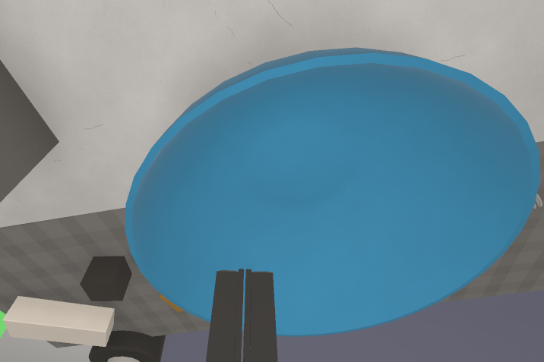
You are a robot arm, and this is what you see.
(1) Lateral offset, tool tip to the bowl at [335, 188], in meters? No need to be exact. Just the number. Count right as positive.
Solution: 0.07
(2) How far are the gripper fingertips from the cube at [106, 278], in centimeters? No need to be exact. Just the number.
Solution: 19
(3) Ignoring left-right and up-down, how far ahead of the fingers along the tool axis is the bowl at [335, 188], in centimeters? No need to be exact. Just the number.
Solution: 10
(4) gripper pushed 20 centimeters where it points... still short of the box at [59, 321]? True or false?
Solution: false
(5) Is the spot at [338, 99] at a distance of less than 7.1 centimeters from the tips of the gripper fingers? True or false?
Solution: false
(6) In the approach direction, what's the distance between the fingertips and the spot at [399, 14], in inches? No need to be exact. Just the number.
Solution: 4
